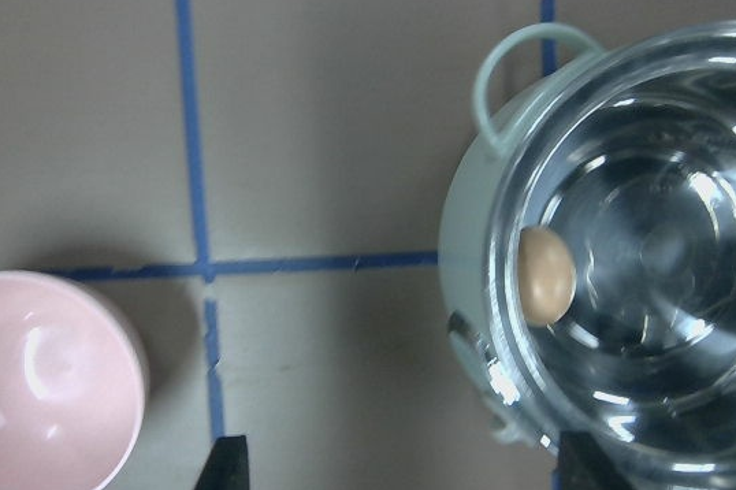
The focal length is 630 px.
**By how much should the gripper move forward to bring its tips level with the pink bowl seen at [19, 389]?
[a] 406 mm
[b] 180 mm
[c] 120 mm
[d] 270 mm**
d

**The gripper needs to line up with the pink bowl seen at [19, 389]; what side-to-side move does that take?
[a] 242 mm right
[b] 242 mm left**
b

